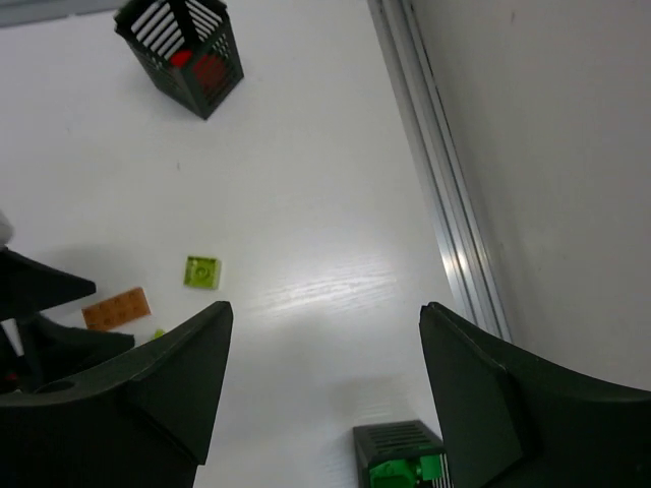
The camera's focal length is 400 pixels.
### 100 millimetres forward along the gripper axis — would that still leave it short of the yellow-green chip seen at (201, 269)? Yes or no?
Yes.

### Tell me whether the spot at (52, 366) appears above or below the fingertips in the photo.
Below.

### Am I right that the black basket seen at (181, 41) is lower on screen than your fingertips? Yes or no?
No.

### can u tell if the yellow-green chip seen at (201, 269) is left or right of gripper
Left.

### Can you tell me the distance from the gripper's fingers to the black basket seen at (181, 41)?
443 millimetres.

